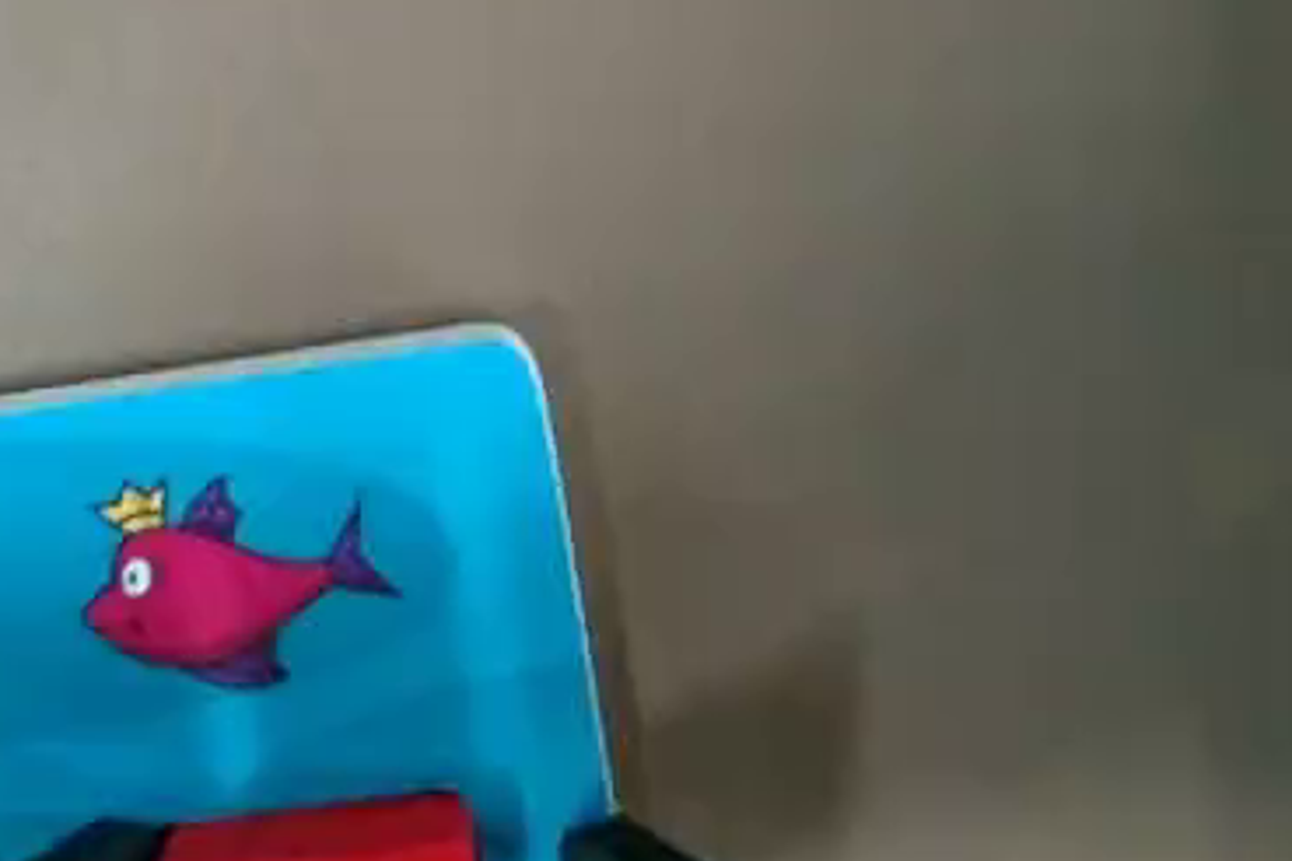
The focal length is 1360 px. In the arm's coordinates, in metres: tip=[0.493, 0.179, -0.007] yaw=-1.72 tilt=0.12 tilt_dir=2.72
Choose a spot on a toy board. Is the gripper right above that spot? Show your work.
Toy board: pixel (358, 705)
Where the gripper would land: (388, 799)
Error right in the picture ≈ -0.002 m
Error up in the picture ≈ 0.018 m
Picture right, in the arm's axes = (cos(yaw), sin(yaw)) = (cos(-1.72), sin(-1.72)) = (-0.149, -0.989)
Picture up, in the arm's axes = (-sin(yaw), cos(yaw)) = (0.989, -0.149)
Move = error right * picture right + error up * picture up = -0.002 * (-0.149, -0.989) + 0.018 * (0.989, -0.149) = (0.018, -0.001) m
Goal = tip + move = (0.493, 0.179) + (0.018, -0.001) = (0.511, 0.178) m
Length of the move = sqrt(0.018^2 + (-0.001)^2) = 0.018 m
Lined up (within 0.02 m)? 0.018 < 0.02, so yes
